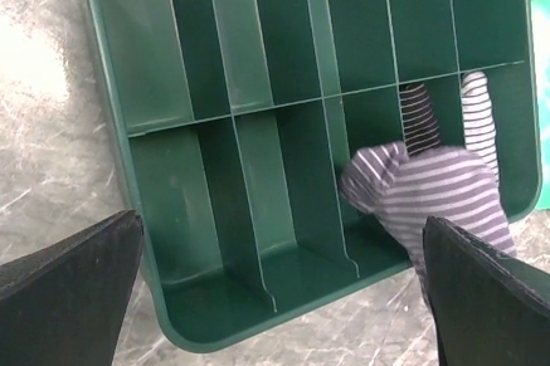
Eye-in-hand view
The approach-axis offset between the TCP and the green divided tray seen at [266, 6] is 21.5 centimetres.
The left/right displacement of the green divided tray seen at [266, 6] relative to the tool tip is 2.1 centimetres to the left.
